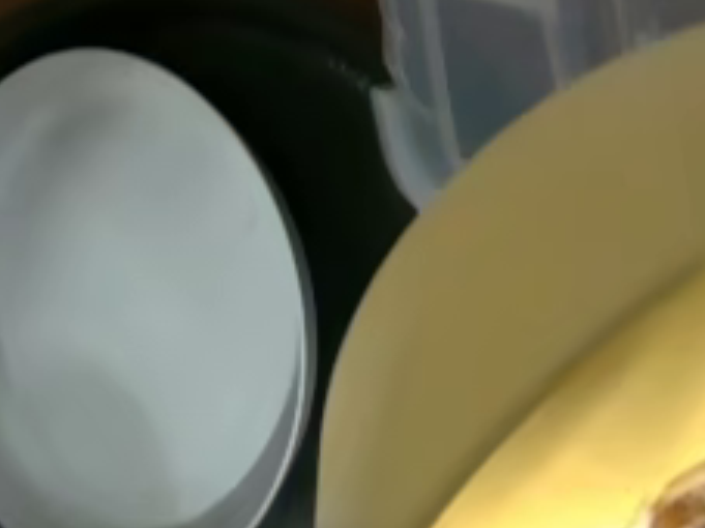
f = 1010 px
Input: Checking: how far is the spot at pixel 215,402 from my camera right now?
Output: 34.4 centimeters
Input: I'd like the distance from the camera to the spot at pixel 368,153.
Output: 30.6 centimeters
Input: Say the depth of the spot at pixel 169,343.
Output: 35.3 centimeters
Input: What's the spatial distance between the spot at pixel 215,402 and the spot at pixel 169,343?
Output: 2.8 centimeters
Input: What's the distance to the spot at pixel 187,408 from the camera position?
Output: 35.0 centimeters
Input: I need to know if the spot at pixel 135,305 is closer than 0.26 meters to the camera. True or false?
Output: False
